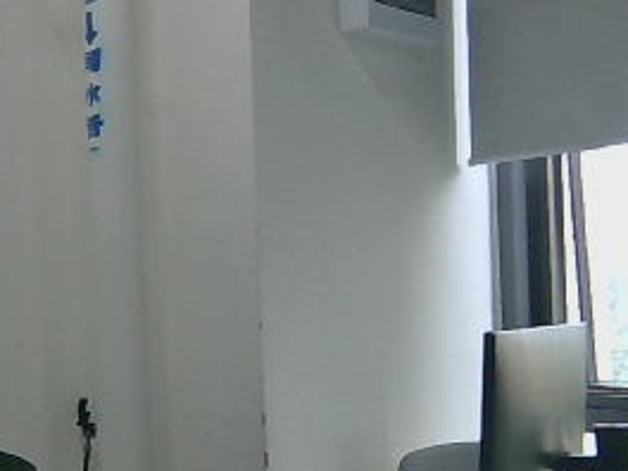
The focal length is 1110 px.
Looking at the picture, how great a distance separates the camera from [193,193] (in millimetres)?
2677

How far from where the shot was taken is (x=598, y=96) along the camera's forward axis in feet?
9.240

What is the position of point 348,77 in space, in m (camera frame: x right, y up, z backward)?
(0.082, 0.390, -2.819)

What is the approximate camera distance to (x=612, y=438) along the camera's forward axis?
4.205 feet

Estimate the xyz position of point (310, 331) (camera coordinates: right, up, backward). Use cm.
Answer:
(-0.9, -23.0, -265.0)

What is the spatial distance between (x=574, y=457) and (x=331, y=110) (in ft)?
5.147

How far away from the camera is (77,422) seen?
3.006 metres

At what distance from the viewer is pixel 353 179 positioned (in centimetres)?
280.6

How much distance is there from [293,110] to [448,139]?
61.0 cm

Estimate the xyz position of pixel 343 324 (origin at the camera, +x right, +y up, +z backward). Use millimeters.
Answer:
(73, -220, -2741)

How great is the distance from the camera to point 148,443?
2.746m

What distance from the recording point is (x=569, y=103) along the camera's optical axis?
287.1 centimetres

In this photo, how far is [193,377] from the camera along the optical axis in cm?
266.2

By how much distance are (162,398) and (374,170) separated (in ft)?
2.593

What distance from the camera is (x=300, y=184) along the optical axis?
266.5 centimetres

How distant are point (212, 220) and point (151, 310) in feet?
1.030
